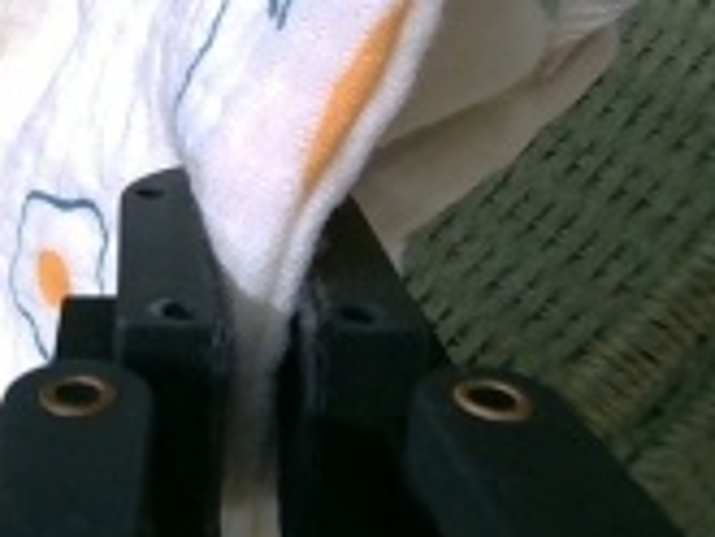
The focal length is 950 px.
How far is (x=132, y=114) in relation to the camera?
0.120 m

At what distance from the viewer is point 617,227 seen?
1.118 feet

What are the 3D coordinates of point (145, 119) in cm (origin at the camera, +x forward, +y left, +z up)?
(11.7, 2.7, 1.9)

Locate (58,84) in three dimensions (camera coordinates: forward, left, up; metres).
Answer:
(0.142, 0.047, 0.029)

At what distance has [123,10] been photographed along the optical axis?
0.125 m

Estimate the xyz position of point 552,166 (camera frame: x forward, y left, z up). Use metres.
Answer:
(0.362, -0.067, 0.038)

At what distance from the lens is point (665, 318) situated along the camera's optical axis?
197 mm

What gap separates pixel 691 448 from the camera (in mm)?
236

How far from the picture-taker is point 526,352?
1.087ft

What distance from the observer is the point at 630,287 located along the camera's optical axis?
1.077 feet

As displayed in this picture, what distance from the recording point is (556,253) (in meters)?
0.345

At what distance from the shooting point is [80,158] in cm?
13.0
